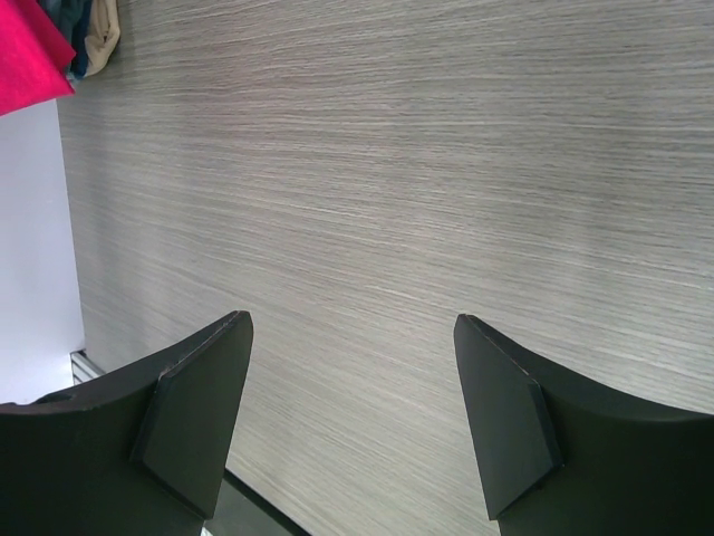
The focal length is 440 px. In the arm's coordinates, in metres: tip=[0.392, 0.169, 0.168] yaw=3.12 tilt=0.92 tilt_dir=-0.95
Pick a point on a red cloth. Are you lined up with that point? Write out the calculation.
Red cloth: at (36, 53)
Spot straight below the gripper: (507, 262)
Error right in the image: about -0.412 m
Error up in the image: about 0.166 m
Image right, in the arm's axes = (cos(yaw), sin(yaw)) = (cos(3.12), sin(3.12)) = (-1.000, 0.022)
Image up, in the arm's axes = (-sin(yaw), cos(yaw)) = (-0.022, -1.000)
Move = error right * image right + error up * image up = -0.412 * (-1.000, 0.022) + 0.166 * (-0.022, -1.000) = (0.408, -0.175) m
Target = tip + move = (0.392, 0.169) + (0.408, -0.175) = (0.800, -0.006) m
Length of the move = sqrt(0.408^2 + (-0.175)^2) = 0.444 m
Lined up (within 0.02 m)? 0.444 >= 0.02, so no
